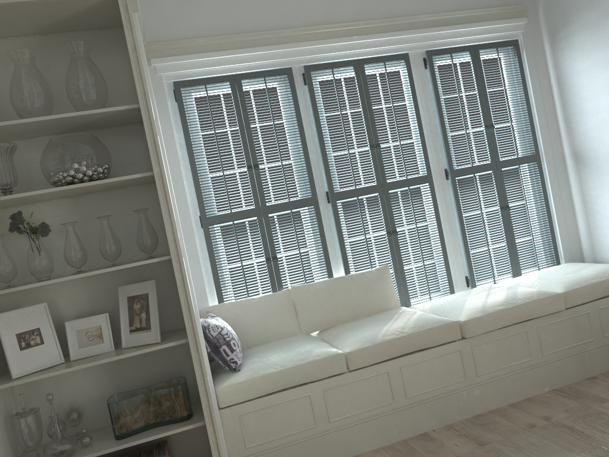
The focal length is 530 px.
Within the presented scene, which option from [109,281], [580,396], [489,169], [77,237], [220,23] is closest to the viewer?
[77,237]

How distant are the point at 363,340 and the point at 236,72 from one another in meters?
2.08

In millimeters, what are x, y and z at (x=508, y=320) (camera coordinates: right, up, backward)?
(1314, -591, -3393)

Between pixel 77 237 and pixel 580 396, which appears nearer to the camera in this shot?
pixel 77 237

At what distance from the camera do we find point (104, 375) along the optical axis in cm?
274

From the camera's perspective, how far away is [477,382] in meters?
3.35

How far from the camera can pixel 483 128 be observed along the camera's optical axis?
429cm

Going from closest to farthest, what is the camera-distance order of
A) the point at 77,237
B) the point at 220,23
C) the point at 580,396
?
the point at 77,237, the point at 580,396, the point at 220,23

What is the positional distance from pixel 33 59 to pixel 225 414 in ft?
6.82

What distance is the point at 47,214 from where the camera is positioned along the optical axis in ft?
8.83

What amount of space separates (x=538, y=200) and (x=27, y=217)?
3775 millimetres

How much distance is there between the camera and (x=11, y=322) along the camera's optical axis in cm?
246

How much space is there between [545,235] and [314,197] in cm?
202

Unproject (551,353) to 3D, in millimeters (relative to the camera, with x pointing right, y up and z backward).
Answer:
(1640, -827, -3500)

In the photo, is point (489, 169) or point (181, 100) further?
point (489, 169)

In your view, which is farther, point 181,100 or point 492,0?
point 492,0

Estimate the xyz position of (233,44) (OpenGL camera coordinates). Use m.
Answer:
(-0.51, 1.32, -3.78)

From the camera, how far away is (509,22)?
14.3 feet

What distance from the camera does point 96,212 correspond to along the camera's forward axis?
2.75 meters

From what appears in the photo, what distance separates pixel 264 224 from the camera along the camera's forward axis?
3.80 metres

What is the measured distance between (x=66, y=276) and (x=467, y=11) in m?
3.60

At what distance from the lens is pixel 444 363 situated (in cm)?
330

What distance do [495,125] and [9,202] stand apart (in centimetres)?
353
